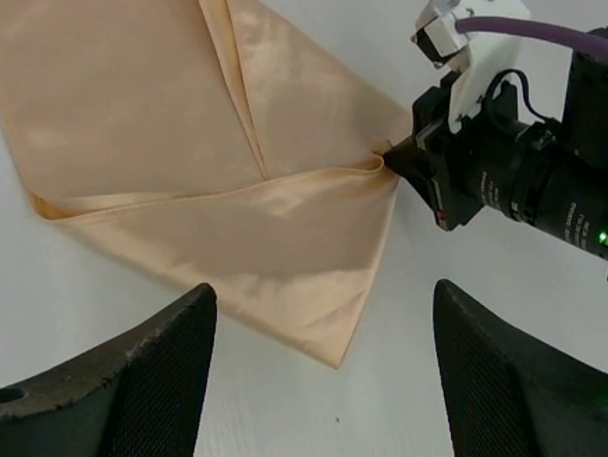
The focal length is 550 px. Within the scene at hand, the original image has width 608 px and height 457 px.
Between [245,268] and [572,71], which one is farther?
[245,268]

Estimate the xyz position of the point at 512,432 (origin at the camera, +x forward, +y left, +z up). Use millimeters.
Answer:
(85, -33, -32)

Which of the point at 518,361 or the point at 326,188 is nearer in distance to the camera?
the point at 518,361

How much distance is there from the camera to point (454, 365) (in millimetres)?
125

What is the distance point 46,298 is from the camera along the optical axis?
32.3cm

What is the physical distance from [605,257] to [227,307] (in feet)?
0.761

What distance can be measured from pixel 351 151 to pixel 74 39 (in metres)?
0.218

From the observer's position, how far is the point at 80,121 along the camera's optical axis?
0.361 m

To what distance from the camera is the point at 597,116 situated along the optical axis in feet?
0.831

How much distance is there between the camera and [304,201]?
1.365 feet

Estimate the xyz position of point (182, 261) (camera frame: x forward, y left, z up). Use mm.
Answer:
(365, 80, -22)

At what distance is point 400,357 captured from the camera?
41.8 centimetres

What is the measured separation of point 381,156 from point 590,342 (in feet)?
0.916

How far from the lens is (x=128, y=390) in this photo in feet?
0.288

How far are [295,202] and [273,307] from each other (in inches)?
3.22

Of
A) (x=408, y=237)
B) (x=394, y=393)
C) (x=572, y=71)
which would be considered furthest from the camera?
(x=408, y=237)

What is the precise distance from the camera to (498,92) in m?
0.334

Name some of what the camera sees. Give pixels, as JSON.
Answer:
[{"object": "purple cable", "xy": [597, 49]}]
